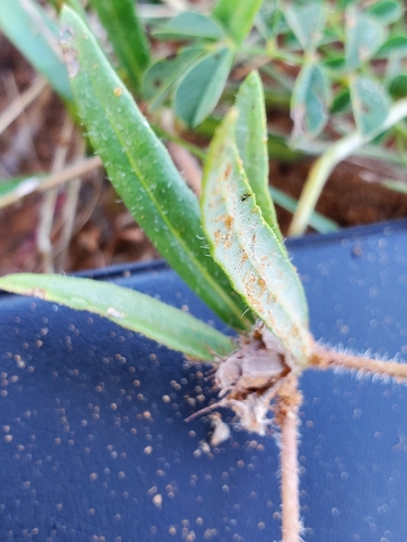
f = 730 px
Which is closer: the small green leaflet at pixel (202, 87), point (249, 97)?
point (249, 97)

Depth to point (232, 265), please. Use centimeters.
8.3

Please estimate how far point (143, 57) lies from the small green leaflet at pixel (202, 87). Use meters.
0.022

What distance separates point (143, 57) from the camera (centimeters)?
13.9

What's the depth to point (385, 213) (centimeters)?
16.4

